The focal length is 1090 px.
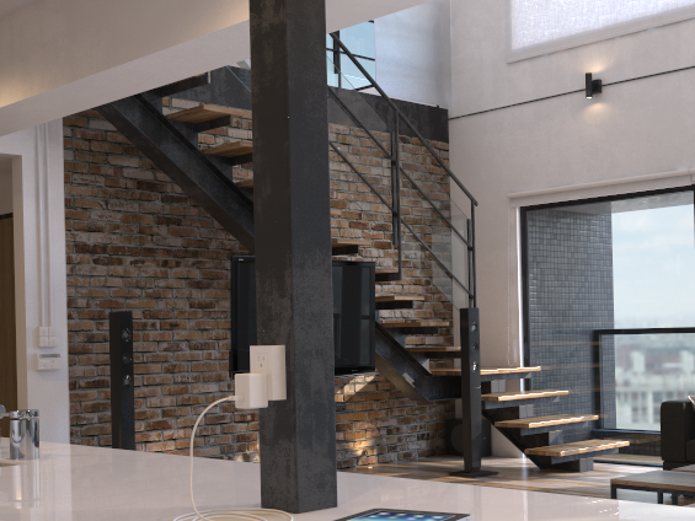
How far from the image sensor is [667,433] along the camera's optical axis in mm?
6477

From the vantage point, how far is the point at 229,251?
7.69 meters

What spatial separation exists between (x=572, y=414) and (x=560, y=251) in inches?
51.0

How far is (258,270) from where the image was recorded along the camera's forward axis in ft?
6.45

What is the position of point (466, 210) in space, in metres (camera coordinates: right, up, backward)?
(1.01, 0.42, -9.26)

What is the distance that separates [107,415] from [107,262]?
38.6 inches

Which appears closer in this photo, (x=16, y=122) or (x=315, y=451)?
(x=315, y=451)

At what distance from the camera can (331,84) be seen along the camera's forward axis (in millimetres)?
7151

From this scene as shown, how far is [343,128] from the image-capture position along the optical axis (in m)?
7.20

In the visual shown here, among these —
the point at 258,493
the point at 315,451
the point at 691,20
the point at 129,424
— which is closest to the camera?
the point at 315,451

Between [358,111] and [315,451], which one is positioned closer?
[315,451]

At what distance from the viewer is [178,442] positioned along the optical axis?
7.28 m

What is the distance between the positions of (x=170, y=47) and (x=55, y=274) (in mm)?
2625

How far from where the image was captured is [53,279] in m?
6.74

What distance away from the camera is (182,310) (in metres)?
7.38

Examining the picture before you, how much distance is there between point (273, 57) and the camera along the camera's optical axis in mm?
1954

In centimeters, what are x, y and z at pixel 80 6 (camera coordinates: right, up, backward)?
(-121, 115, -507)

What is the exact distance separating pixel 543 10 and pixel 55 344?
4650mm

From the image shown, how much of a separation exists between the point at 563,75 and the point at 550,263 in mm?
1471

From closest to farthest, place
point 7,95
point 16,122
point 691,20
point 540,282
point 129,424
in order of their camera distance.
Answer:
point 7,95
point 16,122
point 129,424
point 691,20
point 540,282

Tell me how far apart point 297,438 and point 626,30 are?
697cm

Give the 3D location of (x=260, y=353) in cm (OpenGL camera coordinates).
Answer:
(-15, -16, -191)

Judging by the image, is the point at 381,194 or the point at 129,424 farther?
the point at 381,194
